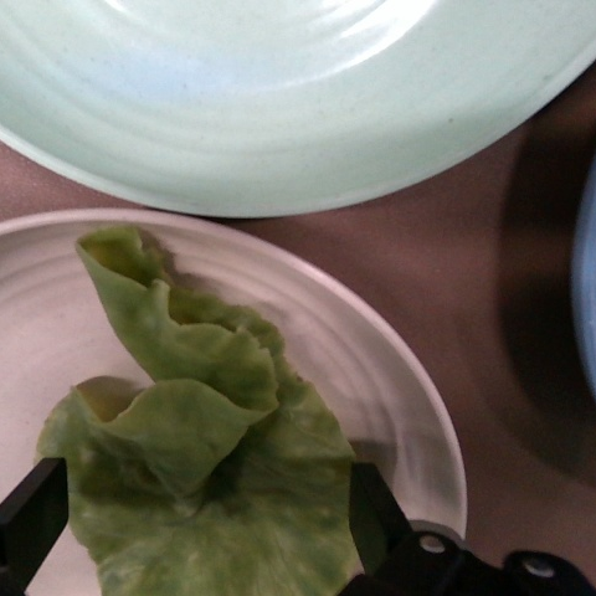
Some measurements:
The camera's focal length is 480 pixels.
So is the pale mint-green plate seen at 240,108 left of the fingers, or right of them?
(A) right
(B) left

(A)

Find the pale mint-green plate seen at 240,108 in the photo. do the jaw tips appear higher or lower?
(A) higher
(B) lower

(B)

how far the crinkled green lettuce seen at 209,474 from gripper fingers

1.9 cm.

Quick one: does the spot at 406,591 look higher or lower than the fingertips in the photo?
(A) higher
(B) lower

(B)

